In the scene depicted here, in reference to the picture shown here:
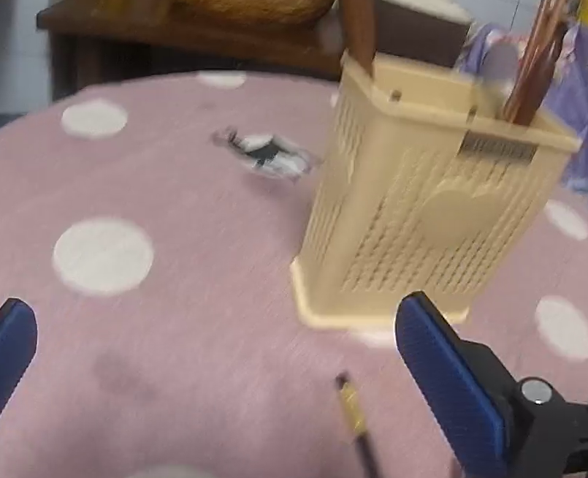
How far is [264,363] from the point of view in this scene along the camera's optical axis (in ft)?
0.849

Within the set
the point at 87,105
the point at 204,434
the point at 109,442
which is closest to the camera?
the point at 109,442

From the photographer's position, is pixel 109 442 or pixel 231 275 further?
pixel 231 275

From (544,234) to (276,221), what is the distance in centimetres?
30.9

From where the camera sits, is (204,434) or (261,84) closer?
(204,434)

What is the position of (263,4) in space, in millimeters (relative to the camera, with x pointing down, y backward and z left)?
(-420, -730, 45)

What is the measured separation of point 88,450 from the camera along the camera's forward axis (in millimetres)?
188

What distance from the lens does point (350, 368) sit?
270mm

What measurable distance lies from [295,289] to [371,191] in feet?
0.363

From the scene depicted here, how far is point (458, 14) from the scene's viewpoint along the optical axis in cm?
69.9

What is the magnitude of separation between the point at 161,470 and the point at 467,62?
0.887 m

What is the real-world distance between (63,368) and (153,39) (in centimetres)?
67.1

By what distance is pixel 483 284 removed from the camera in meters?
0.298

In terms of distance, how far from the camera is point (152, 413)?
0.215 m

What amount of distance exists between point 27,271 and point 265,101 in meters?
0.359

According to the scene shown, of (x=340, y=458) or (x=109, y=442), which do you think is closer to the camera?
(x=109, y=442)

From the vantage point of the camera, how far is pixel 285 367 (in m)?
0.260

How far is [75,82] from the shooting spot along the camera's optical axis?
0.838 meters

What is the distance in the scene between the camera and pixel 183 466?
198 mm

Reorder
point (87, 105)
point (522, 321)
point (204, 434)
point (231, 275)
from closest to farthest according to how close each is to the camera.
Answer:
point (204, 434) < point (231, 275) < point (522, 321) < point (87, 105)

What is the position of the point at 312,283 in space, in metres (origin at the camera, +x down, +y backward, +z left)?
(0.028, -0.282, -0.012)

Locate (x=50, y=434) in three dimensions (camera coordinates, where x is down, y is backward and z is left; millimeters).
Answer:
(104, -187, 116)

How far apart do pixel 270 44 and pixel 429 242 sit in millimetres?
606
